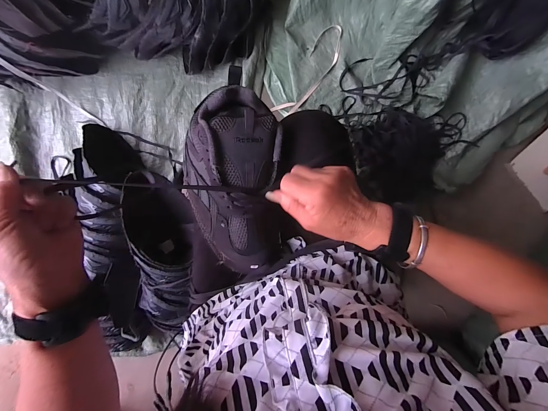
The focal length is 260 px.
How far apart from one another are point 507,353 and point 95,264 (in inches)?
28.65

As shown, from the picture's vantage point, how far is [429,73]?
761 millimetres

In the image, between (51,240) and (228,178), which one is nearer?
(51,240)

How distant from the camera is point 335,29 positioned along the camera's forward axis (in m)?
0.744

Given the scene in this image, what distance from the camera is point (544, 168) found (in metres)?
0.876

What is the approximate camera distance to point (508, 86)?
0.710 metres

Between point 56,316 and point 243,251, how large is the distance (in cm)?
19.2

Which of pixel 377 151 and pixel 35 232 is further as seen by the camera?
pixel 377 151

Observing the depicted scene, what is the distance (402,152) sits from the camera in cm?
71.1

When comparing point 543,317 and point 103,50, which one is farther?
point 103,50

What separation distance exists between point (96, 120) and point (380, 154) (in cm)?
79.7

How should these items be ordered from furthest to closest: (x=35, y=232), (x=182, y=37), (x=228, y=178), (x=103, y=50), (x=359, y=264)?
(x=103, y=50)
(x=182, y=37)
(x=359, y=264)
(x=228, y=178)
(x=35, y=232)

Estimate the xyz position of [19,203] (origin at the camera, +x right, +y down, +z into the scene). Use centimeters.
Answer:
(-22.5, -0.2, 22.9)

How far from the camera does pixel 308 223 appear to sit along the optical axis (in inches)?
11.78

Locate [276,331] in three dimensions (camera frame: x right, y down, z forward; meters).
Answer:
(0.003, 0.117, 0.241)

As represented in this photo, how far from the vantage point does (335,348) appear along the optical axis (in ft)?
0.727

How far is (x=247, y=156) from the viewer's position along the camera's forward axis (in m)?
0.313

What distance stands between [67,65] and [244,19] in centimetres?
43.3

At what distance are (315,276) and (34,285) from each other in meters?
0.291

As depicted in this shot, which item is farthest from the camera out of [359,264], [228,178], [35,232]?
[359,264]

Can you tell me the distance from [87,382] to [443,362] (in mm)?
345

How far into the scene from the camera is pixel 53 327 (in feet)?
0.772

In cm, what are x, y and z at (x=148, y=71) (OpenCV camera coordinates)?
(-34.8, -37.1, 71.9)
